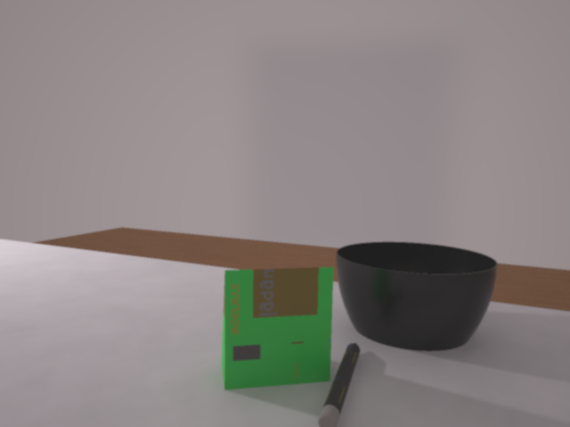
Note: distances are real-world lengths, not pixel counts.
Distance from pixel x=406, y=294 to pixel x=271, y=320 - 5 in
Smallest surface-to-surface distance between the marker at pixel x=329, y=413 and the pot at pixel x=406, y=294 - 1 in
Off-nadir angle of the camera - 83 deg
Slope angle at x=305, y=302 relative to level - 90 deg
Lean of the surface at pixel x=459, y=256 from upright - 3 deg
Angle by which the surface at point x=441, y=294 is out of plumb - 5 deg
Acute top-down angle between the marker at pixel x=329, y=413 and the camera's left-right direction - 73 deg
